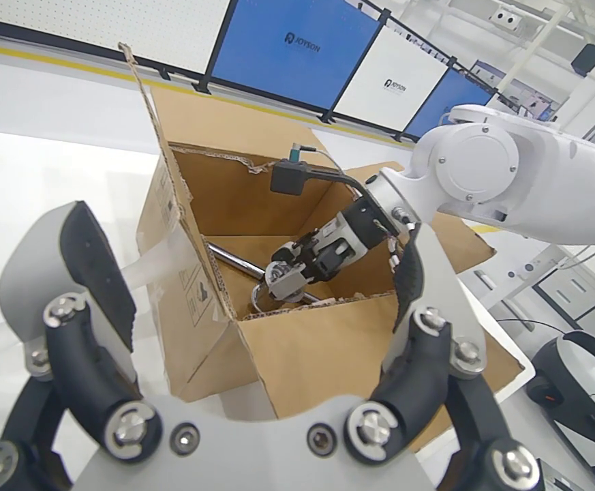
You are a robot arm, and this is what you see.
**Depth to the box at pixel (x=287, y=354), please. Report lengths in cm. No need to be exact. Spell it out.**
twenty-five centimetres

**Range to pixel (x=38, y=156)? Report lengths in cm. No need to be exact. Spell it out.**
forty-four centimetres

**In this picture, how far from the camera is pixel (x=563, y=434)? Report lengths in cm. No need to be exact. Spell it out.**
one hundred sixty-five centimetres

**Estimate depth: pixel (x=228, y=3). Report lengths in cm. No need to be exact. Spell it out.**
two hundred four centimetres

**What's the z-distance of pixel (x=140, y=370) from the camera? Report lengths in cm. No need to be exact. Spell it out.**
thirty-three centimetres

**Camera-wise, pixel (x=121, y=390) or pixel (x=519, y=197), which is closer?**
pixel (x=121, y=390)

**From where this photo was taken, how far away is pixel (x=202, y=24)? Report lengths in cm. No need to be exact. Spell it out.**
two hundred seven centimetres

